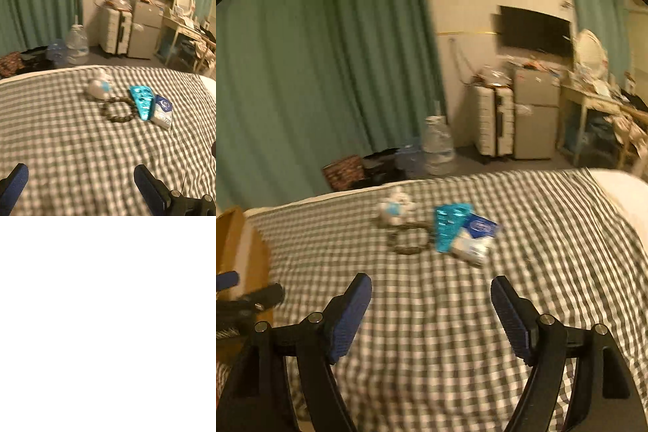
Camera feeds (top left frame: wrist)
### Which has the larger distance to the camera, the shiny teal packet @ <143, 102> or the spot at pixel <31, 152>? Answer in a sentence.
The shiny teal packet @ <143, 102> lies farther out.

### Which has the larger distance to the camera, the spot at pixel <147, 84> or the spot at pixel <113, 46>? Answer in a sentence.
The spot at pixel <113, 46> lies farther out.

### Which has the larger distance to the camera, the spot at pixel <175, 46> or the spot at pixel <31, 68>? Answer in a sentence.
The spot at pixel <175, 46> lies farther out.

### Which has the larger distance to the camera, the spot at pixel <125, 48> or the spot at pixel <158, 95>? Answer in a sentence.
The spot at pixel <125, 48> lies farther out.

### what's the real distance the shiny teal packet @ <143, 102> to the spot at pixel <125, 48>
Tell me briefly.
roughly 55.6 inches

